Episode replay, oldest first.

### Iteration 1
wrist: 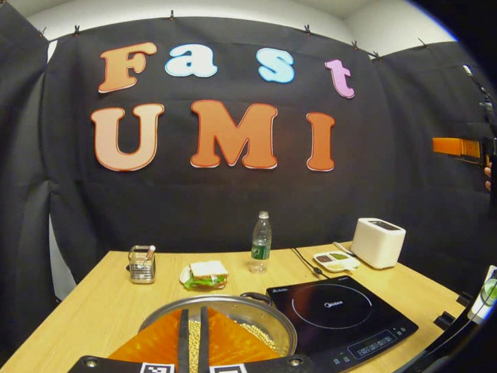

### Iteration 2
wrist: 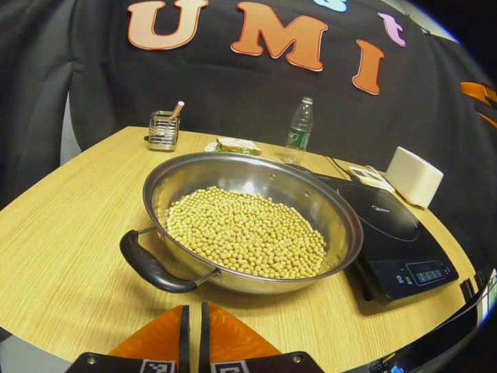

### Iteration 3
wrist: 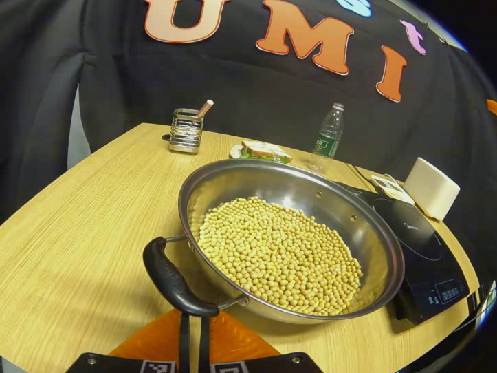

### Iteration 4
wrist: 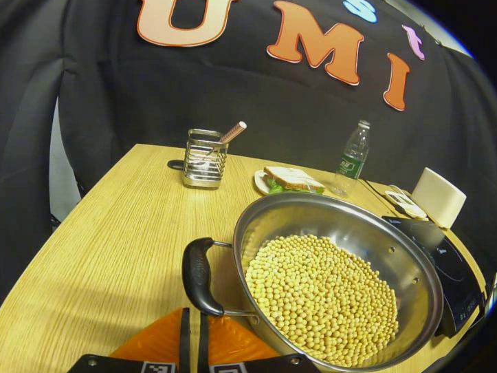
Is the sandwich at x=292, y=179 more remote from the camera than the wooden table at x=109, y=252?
Yes
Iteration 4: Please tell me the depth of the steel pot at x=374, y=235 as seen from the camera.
Roughly 30.7 centimeters.
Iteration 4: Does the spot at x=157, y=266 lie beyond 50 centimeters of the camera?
No
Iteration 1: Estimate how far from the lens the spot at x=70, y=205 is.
It's roughly 72.6 centimeters from the lens.
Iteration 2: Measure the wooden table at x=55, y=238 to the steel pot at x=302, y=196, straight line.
My estimate is 37.0 centimeters.
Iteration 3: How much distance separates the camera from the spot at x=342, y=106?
I'd say 52.9 centimeters.
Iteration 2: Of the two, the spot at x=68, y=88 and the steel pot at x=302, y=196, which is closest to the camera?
The steel pot at x=302, y=196 is closer.
